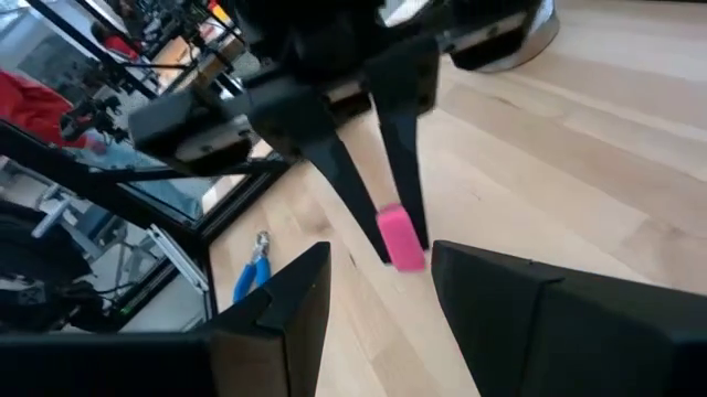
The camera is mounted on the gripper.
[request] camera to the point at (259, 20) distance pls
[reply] Around 0.156 m
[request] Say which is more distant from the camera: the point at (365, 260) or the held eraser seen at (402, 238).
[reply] The point at (365, 260)
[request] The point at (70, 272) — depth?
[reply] Around 2.092 m
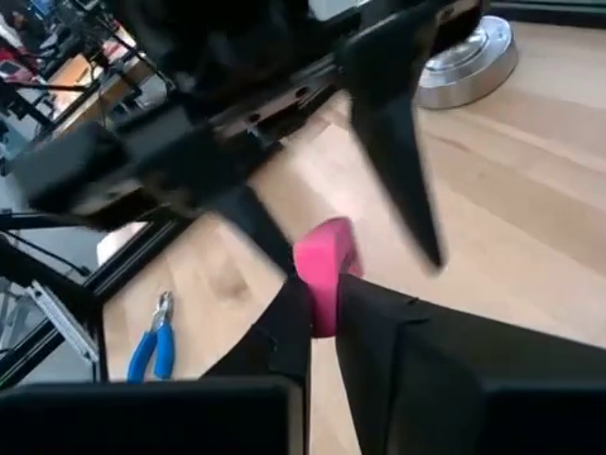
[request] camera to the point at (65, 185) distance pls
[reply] Around 0.137 m
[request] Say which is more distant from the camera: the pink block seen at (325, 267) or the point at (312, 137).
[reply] The point at (312, 137)
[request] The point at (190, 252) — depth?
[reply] Around 0.612 m
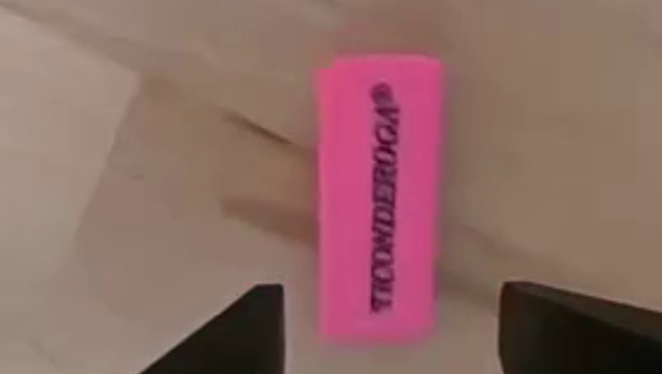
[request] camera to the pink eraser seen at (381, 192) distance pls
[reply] Around 0.132 m
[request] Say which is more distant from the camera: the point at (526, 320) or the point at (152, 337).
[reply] The point at (152, 337)
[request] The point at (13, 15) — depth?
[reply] Around 0.136 m
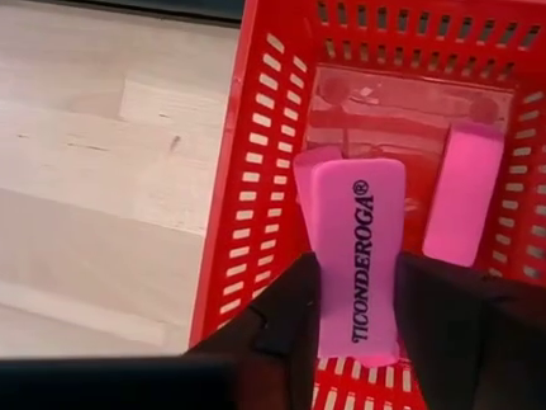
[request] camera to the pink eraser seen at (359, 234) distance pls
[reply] Around 0.098 m
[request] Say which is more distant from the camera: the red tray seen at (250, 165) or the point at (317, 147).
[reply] The point at (317, 147)
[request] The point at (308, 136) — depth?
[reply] Around 0.183 m
